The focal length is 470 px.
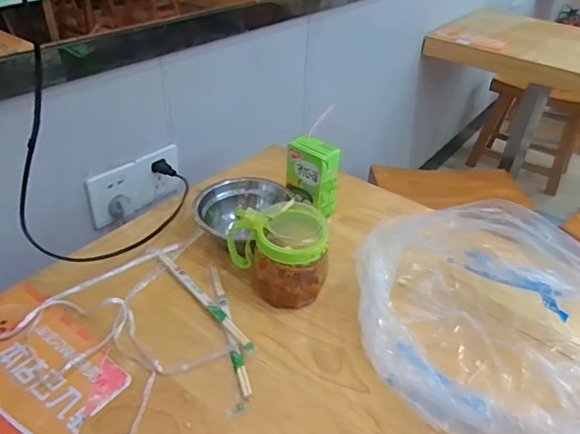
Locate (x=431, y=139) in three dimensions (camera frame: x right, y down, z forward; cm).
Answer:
(62.2, -34.0, 204.2)

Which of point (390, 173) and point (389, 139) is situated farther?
point (389, 139)

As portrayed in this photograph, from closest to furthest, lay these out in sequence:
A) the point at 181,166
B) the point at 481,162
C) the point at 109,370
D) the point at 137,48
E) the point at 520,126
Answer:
the point at 109,370
the point at 137,48
the point at 181,166
the point at 520,126
the point at 481,162

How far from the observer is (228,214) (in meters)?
0.638

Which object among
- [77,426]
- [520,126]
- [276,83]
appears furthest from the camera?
[520,126]

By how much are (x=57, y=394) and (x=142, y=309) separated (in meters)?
0.114

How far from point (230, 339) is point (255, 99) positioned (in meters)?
0.588

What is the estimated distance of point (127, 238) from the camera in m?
0.615

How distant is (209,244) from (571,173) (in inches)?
95.92

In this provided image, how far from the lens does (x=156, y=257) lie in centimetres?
59.7

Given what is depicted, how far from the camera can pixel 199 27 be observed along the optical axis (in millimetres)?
749

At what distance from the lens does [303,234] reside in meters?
0.520

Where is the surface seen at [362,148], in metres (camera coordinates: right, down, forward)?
(0.257, -0.240, 1.650)

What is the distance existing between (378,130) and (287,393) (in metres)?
1.327

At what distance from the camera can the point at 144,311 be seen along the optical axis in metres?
0.529

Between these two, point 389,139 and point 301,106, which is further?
point 389,139

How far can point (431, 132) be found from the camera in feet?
6.591

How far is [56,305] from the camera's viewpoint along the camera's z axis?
1.727ft

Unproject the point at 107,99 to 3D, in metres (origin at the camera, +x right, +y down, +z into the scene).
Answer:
(-0.250, -0.162, 0.663)

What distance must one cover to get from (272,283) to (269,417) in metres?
0.136

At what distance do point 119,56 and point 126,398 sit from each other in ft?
1.444

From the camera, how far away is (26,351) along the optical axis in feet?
1.584

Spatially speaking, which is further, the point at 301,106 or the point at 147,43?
the point at 301,106
